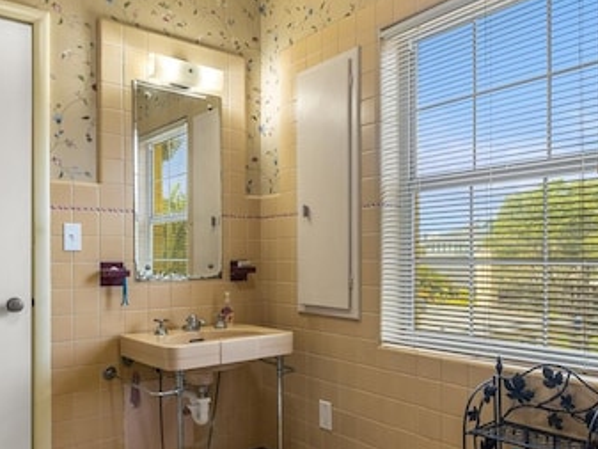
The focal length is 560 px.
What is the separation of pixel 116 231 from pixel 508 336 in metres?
1.73

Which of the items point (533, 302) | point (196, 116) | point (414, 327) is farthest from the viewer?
point (196, 116)

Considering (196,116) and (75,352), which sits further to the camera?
(196,116)

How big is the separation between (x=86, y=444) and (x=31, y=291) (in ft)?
2.40

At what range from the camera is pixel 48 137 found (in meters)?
2.38

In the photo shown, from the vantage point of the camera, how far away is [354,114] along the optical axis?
2.52m

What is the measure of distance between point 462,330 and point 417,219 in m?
0.48

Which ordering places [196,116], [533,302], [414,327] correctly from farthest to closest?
1. [196,116]
2. [414,327]
3. [533,302]

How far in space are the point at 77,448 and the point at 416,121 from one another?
6.67ft

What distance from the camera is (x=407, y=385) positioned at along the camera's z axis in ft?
7.35

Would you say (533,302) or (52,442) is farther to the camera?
(52,442)

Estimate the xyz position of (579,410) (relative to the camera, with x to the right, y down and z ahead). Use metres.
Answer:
(0.86, 0.57, 1.71)

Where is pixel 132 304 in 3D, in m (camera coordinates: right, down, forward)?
(-0.79, 0.38, 2.59)

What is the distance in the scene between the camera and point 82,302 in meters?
2.43

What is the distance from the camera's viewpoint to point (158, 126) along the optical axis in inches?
108

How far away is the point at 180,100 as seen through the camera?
2.82m

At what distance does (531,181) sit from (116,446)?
82.3 inches

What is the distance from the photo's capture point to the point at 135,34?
8.75 ft

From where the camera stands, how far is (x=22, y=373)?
2260 mm

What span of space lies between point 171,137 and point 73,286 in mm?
866

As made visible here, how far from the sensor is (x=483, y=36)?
6.92 feet

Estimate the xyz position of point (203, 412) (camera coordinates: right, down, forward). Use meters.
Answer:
(-0.44, 0.86, 2.47)

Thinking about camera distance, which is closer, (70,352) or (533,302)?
(533,302)
